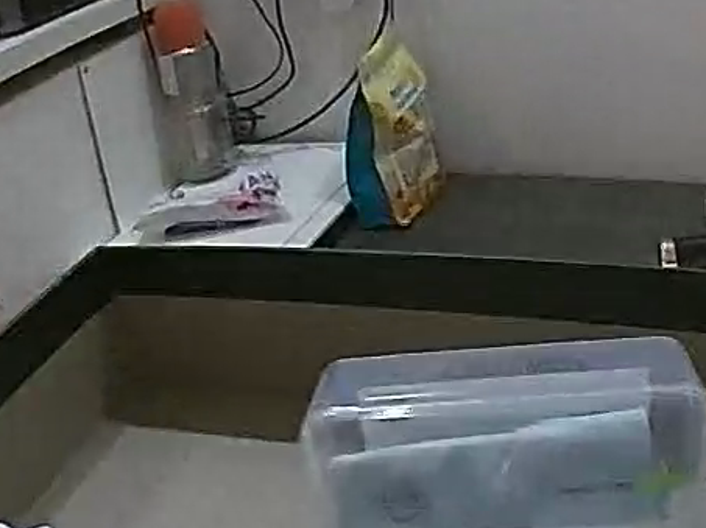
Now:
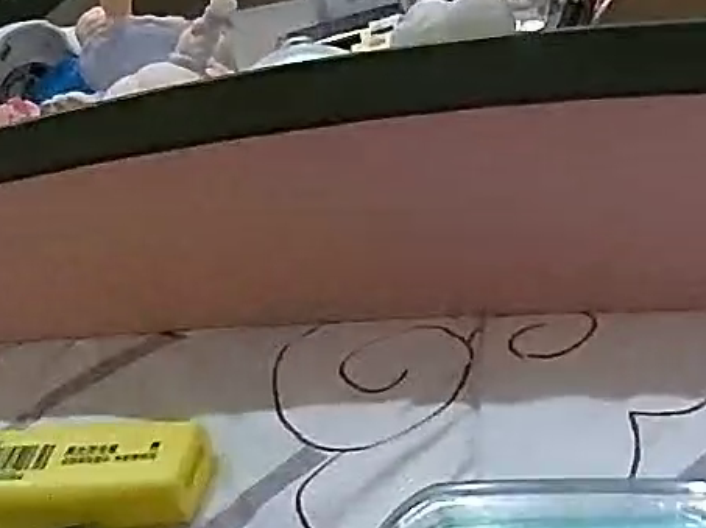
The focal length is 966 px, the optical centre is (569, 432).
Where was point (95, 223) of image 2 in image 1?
out of view
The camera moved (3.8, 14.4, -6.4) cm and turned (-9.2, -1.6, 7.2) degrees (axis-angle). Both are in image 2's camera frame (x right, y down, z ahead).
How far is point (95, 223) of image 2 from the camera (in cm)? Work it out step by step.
In image 1: out of view, so can't triangulate
Depth by eye: about 18.8 cm
